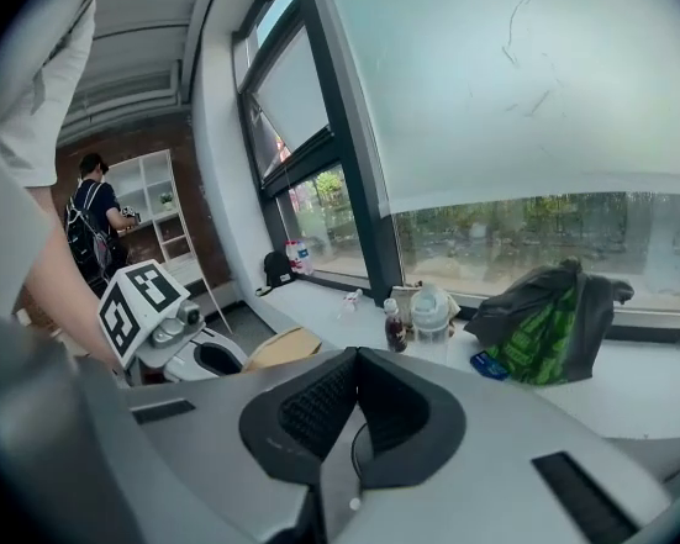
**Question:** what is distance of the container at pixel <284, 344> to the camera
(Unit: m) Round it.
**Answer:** Approximately 0.22 m.

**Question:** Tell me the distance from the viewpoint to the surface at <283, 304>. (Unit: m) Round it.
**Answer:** Approximately 1.04 m.

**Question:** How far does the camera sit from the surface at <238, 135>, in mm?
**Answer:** Approximately 1062 mm.

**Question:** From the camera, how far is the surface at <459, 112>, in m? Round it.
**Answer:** Approximately 0.34 m.

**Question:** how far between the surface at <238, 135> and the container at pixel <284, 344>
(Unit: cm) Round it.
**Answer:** Approximately 151 cm.

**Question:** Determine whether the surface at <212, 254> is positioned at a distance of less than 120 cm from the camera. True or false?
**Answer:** False.

